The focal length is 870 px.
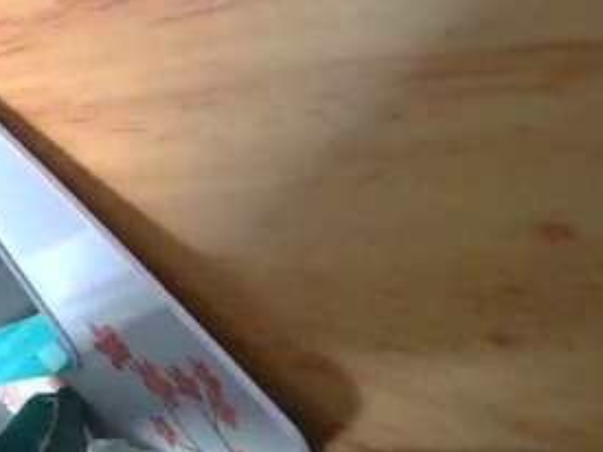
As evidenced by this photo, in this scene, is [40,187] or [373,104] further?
[40,187]

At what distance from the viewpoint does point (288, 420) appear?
70 millimetres

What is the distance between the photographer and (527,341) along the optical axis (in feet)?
0.168

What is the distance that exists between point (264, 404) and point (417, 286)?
0.067ft

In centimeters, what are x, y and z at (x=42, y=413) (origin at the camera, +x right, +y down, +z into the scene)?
(-2.6, 1.9, 8.5)

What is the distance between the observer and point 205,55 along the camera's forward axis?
0.052m

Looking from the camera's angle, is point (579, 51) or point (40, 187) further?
point (40, 187)

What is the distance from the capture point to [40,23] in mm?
60

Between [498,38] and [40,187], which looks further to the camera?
[40,187]

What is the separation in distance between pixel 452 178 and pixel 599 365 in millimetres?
12

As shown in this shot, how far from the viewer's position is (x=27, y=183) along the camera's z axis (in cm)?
7.2

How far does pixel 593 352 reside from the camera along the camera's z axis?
0.160ft

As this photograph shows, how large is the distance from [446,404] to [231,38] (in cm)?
2.7

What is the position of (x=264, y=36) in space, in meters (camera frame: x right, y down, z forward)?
(-0.002, -0.011, 0.049)

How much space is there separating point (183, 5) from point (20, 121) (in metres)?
0.025

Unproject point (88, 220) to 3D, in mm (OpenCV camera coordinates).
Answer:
(-17, 0, 69)

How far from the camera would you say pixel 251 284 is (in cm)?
6.3

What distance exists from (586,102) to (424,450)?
31 mm

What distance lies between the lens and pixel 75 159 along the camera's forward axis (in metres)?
0.067

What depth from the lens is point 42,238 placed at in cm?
7.5
